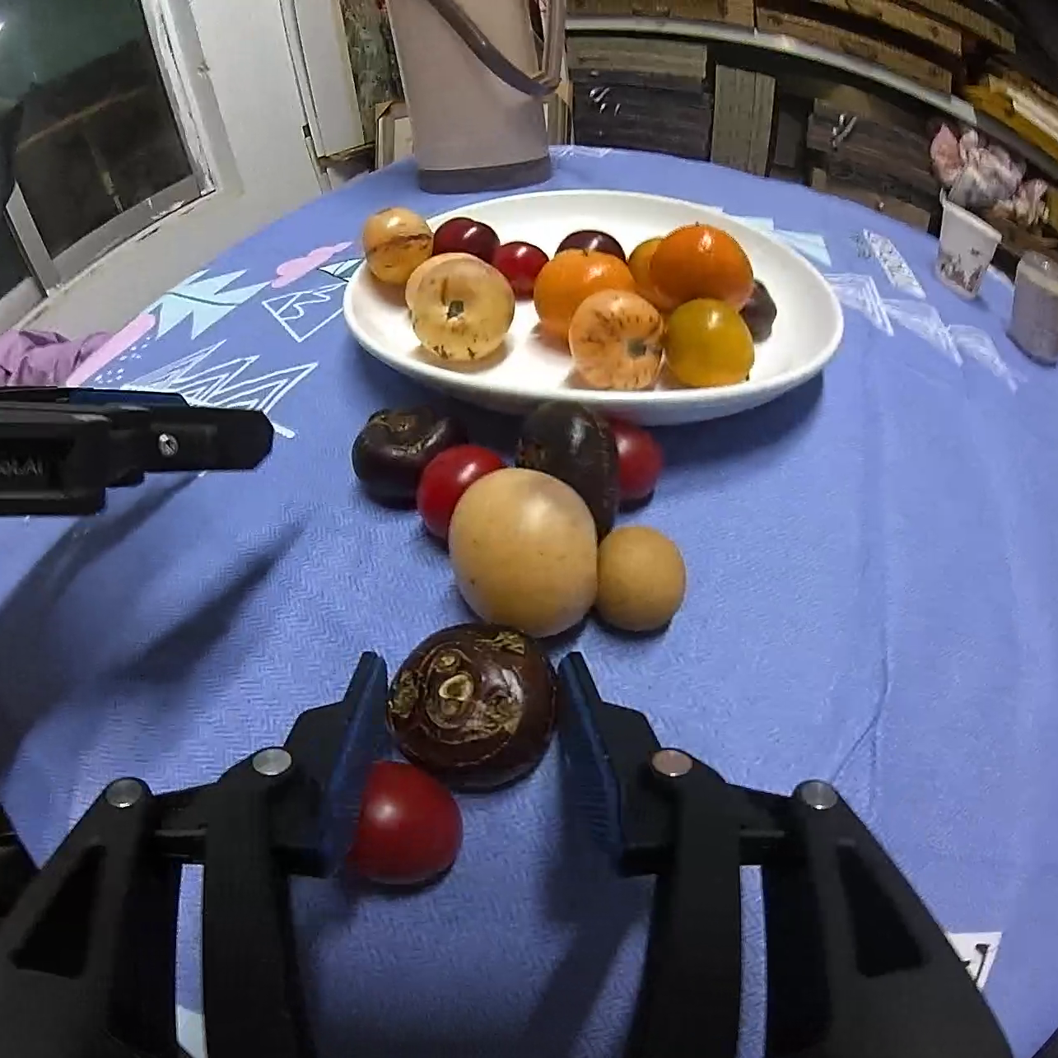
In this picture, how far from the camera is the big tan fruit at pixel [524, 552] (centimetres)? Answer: 11.7 cm
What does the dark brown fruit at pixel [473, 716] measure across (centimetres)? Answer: 3.9 cm
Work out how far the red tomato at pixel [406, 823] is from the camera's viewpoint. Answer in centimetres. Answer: 9.2 cm
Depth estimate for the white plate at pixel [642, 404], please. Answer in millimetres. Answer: 149 mm
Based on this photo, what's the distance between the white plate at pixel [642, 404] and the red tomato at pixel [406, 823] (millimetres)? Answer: 134 mm
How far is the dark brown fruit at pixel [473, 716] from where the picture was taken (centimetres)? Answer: 10.6 cm
